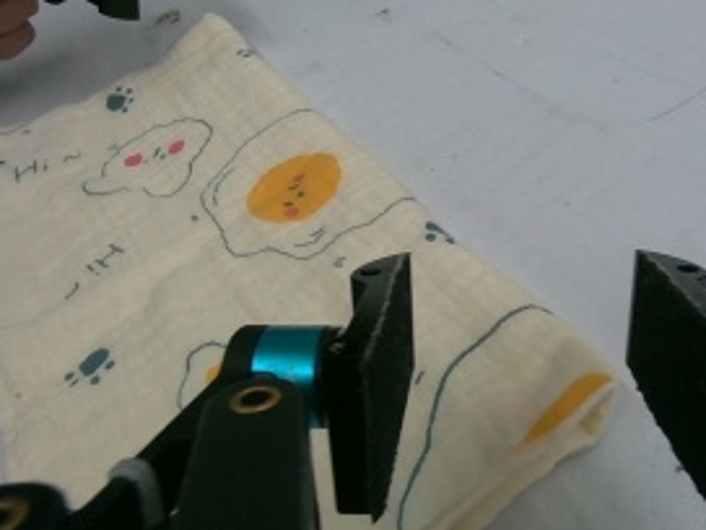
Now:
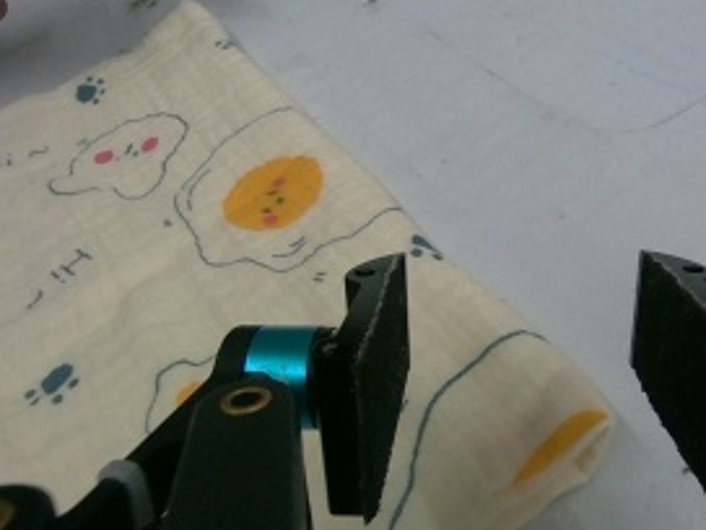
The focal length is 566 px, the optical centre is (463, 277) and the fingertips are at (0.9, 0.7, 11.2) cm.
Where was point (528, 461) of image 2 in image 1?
[539, 421]
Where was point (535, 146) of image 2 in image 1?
[542, 140]
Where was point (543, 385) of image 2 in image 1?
[552, 354]
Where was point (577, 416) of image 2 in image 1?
[584, 379]
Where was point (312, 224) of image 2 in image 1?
[331, 215]
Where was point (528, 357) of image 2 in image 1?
[536, 329]
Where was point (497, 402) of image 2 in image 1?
[508, 370]
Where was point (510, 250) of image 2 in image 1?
[518, 234]
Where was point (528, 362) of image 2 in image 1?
[536, 333]
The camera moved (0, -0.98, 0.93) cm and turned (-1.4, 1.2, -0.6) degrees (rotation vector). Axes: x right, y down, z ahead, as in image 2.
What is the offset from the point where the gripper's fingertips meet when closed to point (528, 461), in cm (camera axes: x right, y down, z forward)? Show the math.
Same point in image 1: (539, 421)
Lens distortion: small
Corrected for the turn = (539, 421) rotated by (1.4, -1.2, 0.6) degrees = (525, 407)
Parallax in y = 407 - 461 = -54 px
Pixels from centre = 407 - 277 = 130 px
Depth = (focal length * move down - pixels from centre * move ahead) / parallax = (566 * (-0.98) - 130 * 0.93) / (-54) = (-554.68 - 120.9) / (-54) = -675.58 / (-54) = 12.5 cm
Right of the camera = (x - centre x) * depth / focal length = (528 - 463) * 12.5 / 566 = 1.4 cm
Down from the camera = (y - centre y) * depth / focal length = (461 - 277) * 12.5 / 566 = 4.1 cm
From the fingertips = (right, down, depth) - fingertips = (1.4, 4.1, 12.5) - (0.9, 0.7, 11.2) = (0.5, 3.4, 1.3) cm
Would closing now pinch that exact spot? no
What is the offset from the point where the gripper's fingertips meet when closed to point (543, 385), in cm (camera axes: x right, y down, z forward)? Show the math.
Same point in image 1: (552, 354)
Lens distortion: small
Corrected for the turn = (552, 354) rotated by (1.4, -1.2, 0.6) degrees = (539, 341)
Parallax in y = 341 - 385 = -44 px
Pixels from centre = 341 - 277 = 64 px
Depth = (focal length * move down - pixels from centre * move ahead) / parallax = (566 * (-0.98) - 64 * 0.93) / (-44) = (-554.68 - 59.52) / (-44) = -614.2 / (-44) = 14.0 cm
Right of the camera = (x - centre x) * depth / focal length = (543 - 463) * 14.0 / 566 = 2.0 cm
Down from the camera = (y - centre y) * depth / focal length = (385 - 277) * 14.0 / 566 = 2.7 cm
From the fingertips = (right, down, depth) - fingertips = (2.0, 2.7, 14.0) - (0.9, 0.7, 11.2) = (1.1, 2.0, 2.8) cm
Would closing now pinch that exact spot? no
